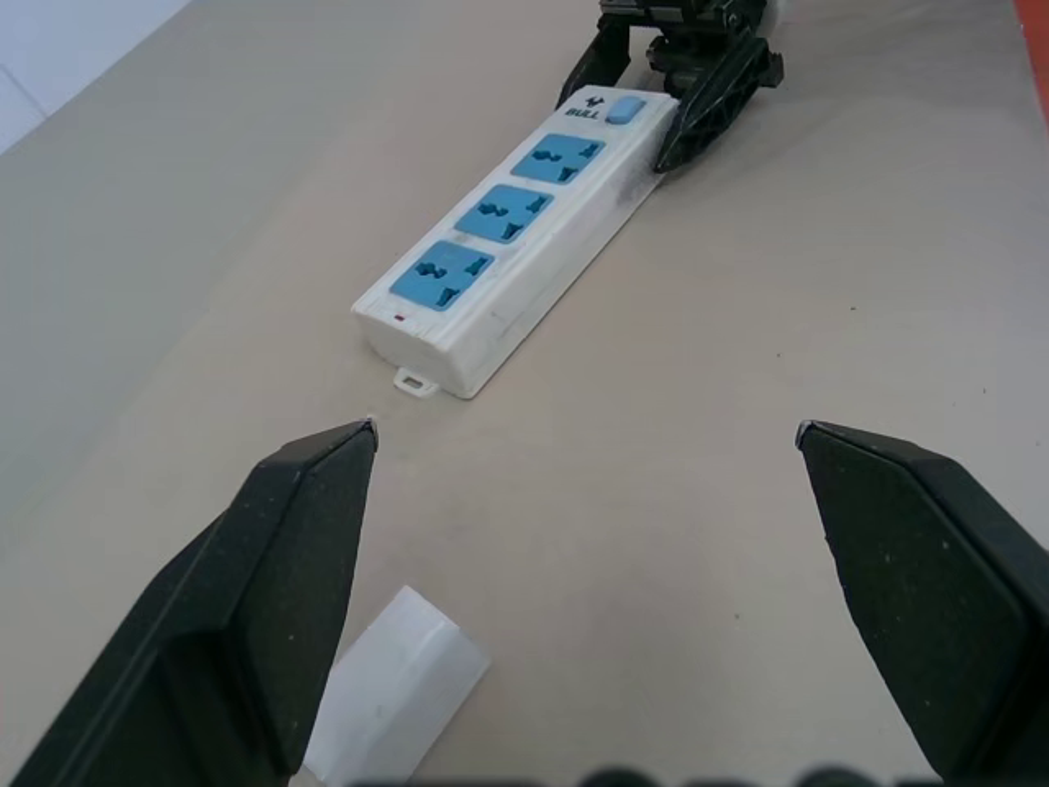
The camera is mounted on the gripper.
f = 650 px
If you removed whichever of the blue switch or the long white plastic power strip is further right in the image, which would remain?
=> the long white plastic power strip
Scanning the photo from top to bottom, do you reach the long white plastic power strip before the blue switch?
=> no
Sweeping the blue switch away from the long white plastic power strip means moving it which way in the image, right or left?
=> right
